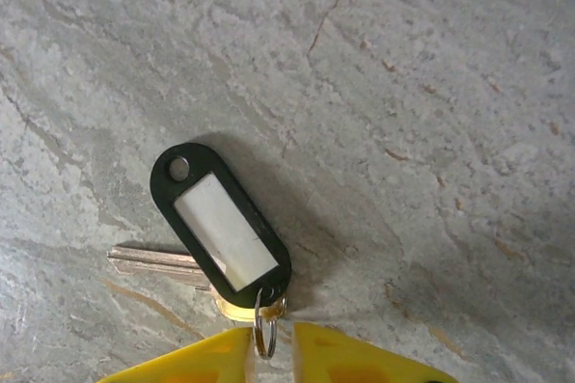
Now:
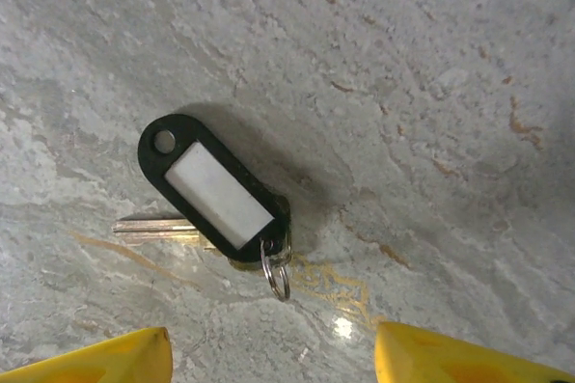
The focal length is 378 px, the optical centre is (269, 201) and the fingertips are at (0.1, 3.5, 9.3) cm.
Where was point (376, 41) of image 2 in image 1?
[436, 111]
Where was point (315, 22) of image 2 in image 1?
[372, 89]
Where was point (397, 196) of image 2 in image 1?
[451, 275]
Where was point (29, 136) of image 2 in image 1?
[77, 181]
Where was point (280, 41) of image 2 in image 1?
[334, 105]
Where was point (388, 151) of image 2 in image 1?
[443, 226]
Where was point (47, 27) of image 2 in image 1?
[109, 80]
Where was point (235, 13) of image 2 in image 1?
[291, 76]
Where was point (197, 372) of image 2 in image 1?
out of view
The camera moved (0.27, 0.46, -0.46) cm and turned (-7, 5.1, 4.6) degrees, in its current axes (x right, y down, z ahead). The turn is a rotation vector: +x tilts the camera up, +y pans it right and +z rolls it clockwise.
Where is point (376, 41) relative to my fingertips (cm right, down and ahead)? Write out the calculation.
Match in image 1: (436, 111)
Lens distortion: small
Corrected for the turn = (436, 111) rotated by (7, -5.1, -4.6) degrees = (393, 52)
Parallax in x = 393 - 376 = 17 px
Pixels from centre = 393 - 269 = 124 px
Depth = (focal length * move right - pixels from centre * move ahead) / parallax = (378 * 0.27 - 124 * (-0.46)) / 17 = (102.06 - (-57.04)) / 17 = 159.1 / 17 = 9.4 cm
Right of the camera = (x - centre x) * depth / focal length = (376 - 269) * 9.4 / 378 = 2.7 cm
Down from the camera = (y - centre y) * depth / focal length = (41 - 201) * 9.4 / 378 = -4.0 cm
From the fingertips = (right, down, depth) - fingertips = (2.7, -4.0, 9.4) - (0.1, 3.5, 9.3) = (2.6, -7.5, 0.1) cm
Would closing now pinch that exact spot? no
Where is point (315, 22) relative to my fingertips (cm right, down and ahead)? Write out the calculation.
Match in image 1: (372, 89)
Lens distortion: small
Corrected for the turn = (372, 89) rotated by (7, -5.1, -4.6) degrees = (329, 32)
Parallax in x = 329 - 315 = 14 px
Pixels from centre = 329 - 269 = 60 px
Depth = (focal length * move right - pixels from centre * move ahead) / parallax = (378 * 0.27 - 60 * (-0.46)) / 14 = (102.06 - (-27.6)) / 14 = 129.66 / 14 = 9.3 cm
Right of the camera = (x - centre x) * depth / focal length = (315 - 269) * 9.3 / 378 = 1.1 cm
Down from the camera = (y - centre y) * depth / focal length = (22 - 201) * 9.3 / 378 = -4.4 cm
From the fingertips = (right, down, depth) - fingertips = (1.1, -4.4, 9.3) - (0.1, 3.5, 9.3) = (1.0, -7.9, 0.0) cm
Would closing now pinch that exact spot? no
